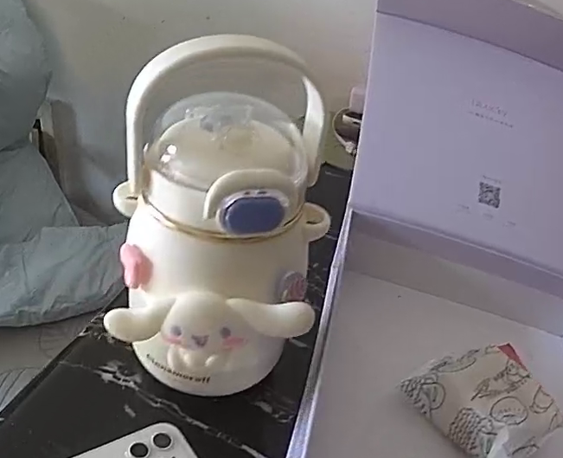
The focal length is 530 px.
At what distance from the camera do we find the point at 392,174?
0.418 m

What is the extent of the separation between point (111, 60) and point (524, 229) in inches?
26.15

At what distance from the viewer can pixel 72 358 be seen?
31.6 centimetres

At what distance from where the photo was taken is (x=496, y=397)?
0.292m

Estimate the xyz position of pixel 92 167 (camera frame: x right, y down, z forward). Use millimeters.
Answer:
(-341, -120, 931)

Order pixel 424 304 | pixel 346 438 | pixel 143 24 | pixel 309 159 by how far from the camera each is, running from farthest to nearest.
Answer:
1. pixel 143 24
2. pixel 424 304
3. pixel 346 438
4. pixel 309 159

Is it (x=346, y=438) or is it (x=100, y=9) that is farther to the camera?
(x=100, y=9)

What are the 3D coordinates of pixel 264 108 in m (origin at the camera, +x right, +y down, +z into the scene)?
(-0.006, -0.059, 0.258)

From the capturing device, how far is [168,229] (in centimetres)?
24.6

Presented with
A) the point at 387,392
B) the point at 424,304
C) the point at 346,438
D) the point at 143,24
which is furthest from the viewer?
the point at 143,24

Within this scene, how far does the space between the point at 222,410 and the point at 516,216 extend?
281 millimetres

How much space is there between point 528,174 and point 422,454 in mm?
255

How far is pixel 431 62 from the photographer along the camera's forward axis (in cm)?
47.1

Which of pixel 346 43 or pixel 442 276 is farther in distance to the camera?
pixel 346 43

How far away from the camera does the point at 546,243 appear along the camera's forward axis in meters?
0.401

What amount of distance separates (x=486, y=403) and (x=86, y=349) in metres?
0.257

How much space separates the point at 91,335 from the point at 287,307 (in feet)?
0.537

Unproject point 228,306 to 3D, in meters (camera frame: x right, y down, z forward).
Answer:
(-0.024, 0.035, 0.243)

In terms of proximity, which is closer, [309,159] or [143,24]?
[309,159]

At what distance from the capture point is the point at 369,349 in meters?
0.366

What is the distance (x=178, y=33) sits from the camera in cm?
73.9

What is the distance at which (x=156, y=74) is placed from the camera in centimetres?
21.6

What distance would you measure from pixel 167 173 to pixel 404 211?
22.4 cm
